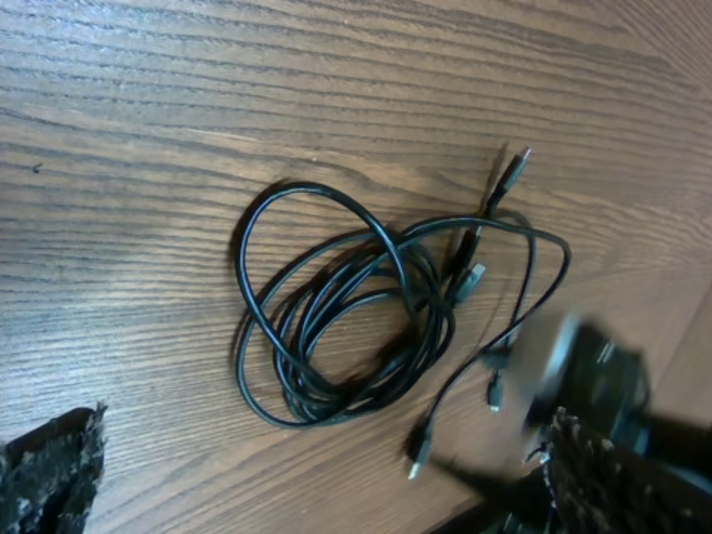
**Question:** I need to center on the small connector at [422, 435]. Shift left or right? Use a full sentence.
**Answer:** To bring the tool in line with the small connector at [422, 435], nudge it right.

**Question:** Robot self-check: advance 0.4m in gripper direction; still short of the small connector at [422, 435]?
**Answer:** No.

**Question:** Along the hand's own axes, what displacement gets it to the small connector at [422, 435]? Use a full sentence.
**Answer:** In gripper coordinates, the offset from the fingertips to the small connector at [422, 435] is 0.074m right, 0.225m down and 0.224m forward.

